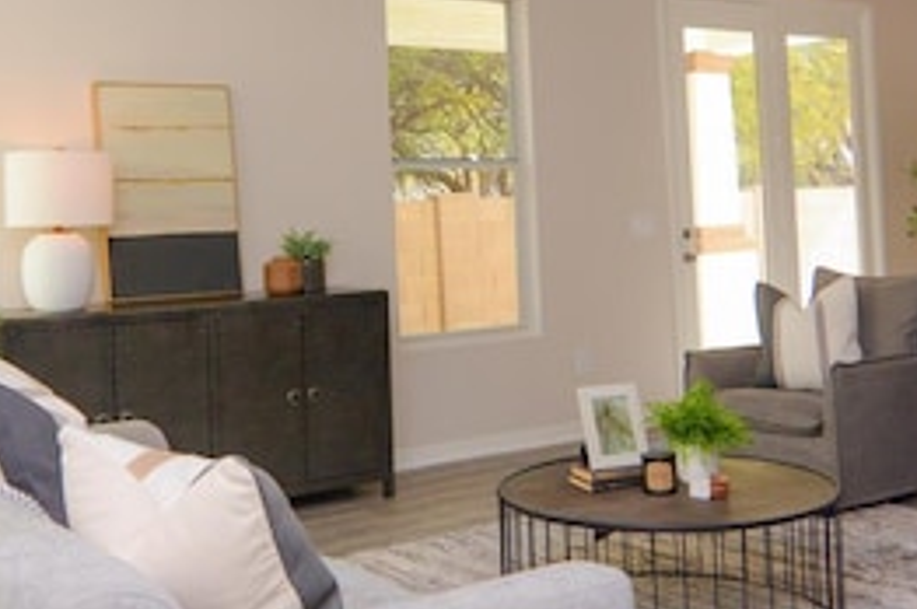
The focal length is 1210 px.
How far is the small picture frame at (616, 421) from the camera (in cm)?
339.3
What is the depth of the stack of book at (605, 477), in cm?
334.2
